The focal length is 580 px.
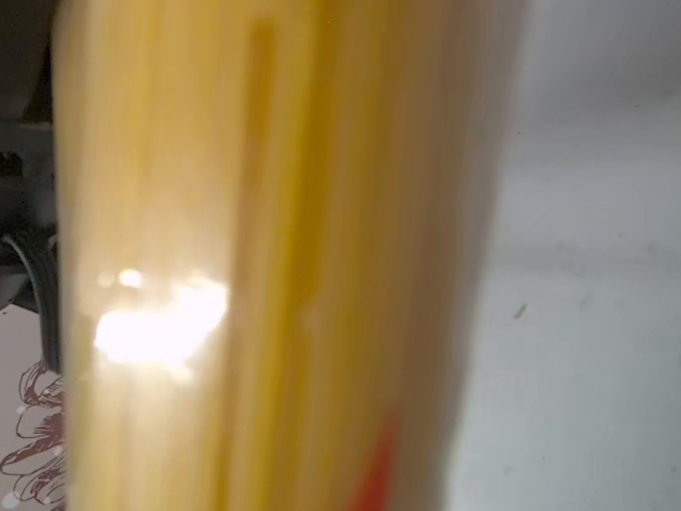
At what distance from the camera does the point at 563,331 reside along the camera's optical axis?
0.270 meters

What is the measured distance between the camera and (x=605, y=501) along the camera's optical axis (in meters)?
0.228

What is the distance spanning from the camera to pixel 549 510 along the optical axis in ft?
0.786

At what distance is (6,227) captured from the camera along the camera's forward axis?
0.131 meters

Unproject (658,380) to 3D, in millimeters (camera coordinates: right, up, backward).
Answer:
(109, -42, -235)

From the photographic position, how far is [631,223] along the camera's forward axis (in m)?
0.272

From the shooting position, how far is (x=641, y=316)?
9.86 inches

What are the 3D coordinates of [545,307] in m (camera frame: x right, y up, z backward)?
(0.086, -0.022, -0.281)

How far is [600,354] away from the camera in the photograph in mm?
254

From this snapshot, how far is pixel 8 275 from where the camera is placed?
14.9 cm

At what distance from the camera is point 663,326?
24.3 centimetres
